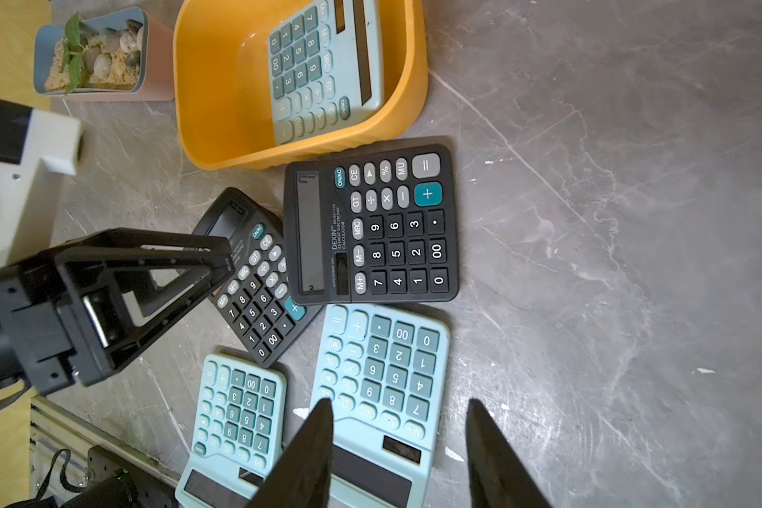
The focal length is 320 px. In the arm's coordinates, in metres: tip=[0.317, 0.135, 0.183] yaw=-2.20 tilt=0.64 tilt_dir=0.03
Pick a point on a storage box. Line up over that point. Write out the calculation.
Storage box: pixel (213, 68)
Where the gripper would land: (487, 305)
Gap right in the image ~ -0.272 m
Gap up in the image ~ 0.216 m
Image right, in the arm's axes = (cos(yaw), sin(yaw)) = (cos(-2.20), sin(-2.20)) = (-0.589, -0.808)
Image up, in the arm's axes = (-sin(yaw), cos(yaw)) = (0.808, -0.589)
Move = gap right * image right + gap up * image up = -0.272 * (-0.589, -0.808) + 0.216 * (0.808, -0.589) = (0.335, 0.093) m
Target = tip + move = (0.317, 0.135) + (0.335, 0.093) = (0.652, 0.228) m
Length of the move = sqrt(0.335**2 + 0.093**2) = 0.348 m
Lined up to begin with (within 0.02 m)? 0.348 >= 0.02, so no
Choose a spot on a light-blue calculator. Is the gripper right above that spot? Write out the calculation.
Light-blue calculator: pixel (321, 52)
Where the gripper would land: (487, 305)
Gap right in the image ~ -0.142 m
Gap up in the image ~ 0.208 m
Image right, in the arm's axes = (cos(yaw), sin(yaw)) = (cos(-2.20), sin(-2.20)) = (-0.589, -0.808)
Image up, in the arm's axes = (-sin(yaw), cos(yaw)) = (0.808, -0.589)
Move = gap right * image right + gap up * image up = -0.142 * (-0.589, -0.808) + 0.208 * (0.808, -0.589) = (0.252, -0.008) m
Target = tip + move = (0.317, 0.135) + (0.252, -0.008) = (0.569, 0.127) m
Length of the move = sqrt(0.252**2 + (-0.008)**2) = 0.252 m
Lined up (within 0.02 m)? 0.252 >= 0.02, so no
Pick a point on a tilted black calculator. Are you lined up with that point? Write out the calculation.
Tilted black calculator: pixel (258, 286)
Where the gripper would land: (487, 305)
Gap right in the image ~ -0.225 m
Gap up in the image ~ 0.003 m
Image right, in the arm's axes = (cos(yaw), sin(yaw)) = (cos(-2.20), sin(-2.20)) = (-0.589, -0.808)
Image up, in the arm's axes = (-sin(yaw), cos(yaw)) = (0.808, -0.589)
Move = gap right * image right + gap up * image up = -0.225 * (-0.589, -0.808) + 0.003 * (0.808, -0.589) = (0.135, 0.180) m
Target = tip + move = (0.317, 0.135) + (0.135, 0.180) = (0.452, 0.315) m
Length of the move = sqrt(0.135**2 + 0.180**2) = 0.225 m
Lined up (within 0.02 m)? 0.225 >= 0.02, so no
